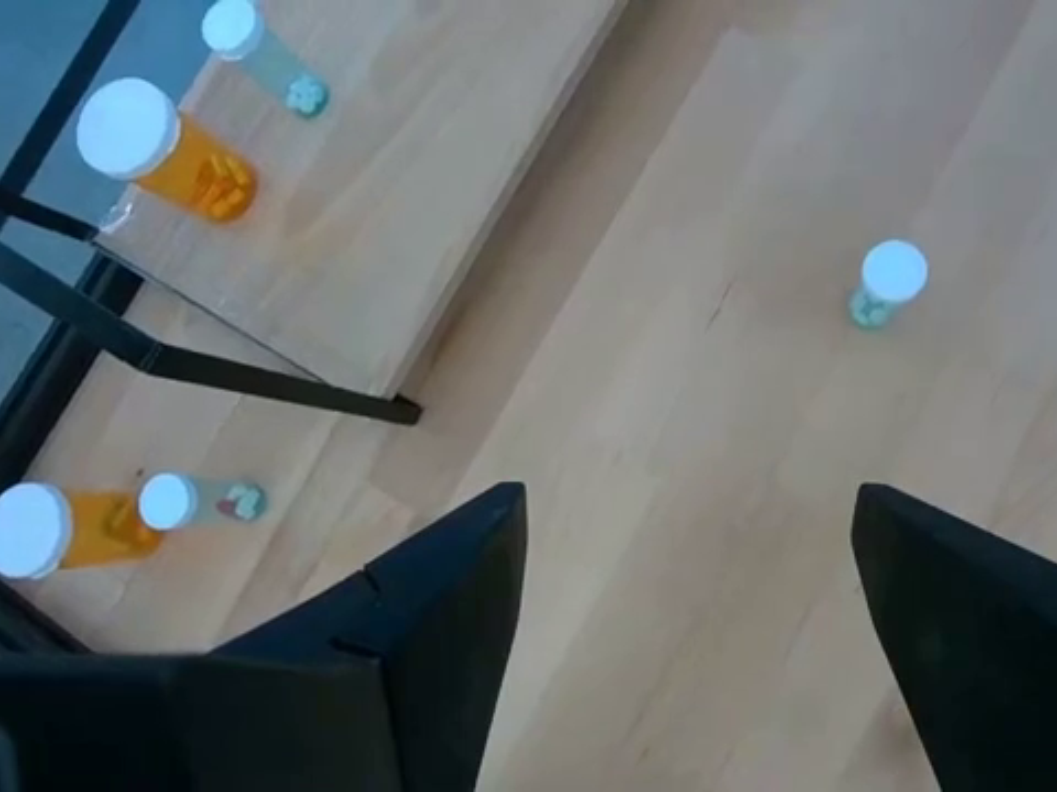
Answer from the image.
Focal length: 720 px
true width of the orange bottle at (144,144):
1.5 inches
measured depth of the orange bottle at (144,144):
12.3 inches
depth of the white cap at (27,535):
13.4 inches
